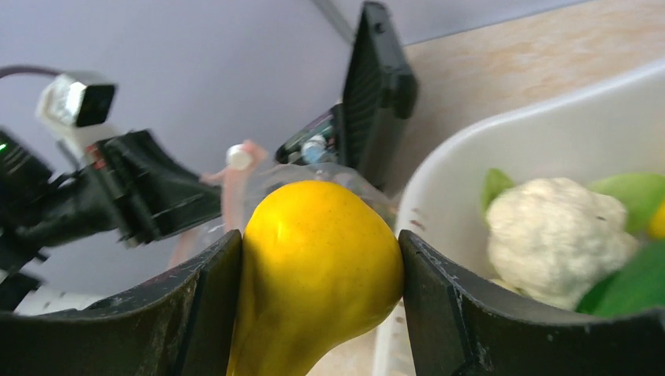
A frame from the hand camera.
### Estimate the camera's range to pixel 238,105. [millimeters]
829mm.

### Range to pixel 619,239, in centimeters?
25.6cm.

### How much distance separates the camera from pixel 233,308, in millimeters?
118mm.

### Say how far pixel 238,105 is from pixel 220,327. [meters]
0.790m.

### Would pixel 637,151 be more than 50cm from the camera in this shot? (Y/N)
N.

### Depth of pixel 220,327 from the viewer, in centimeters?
10.6cm.

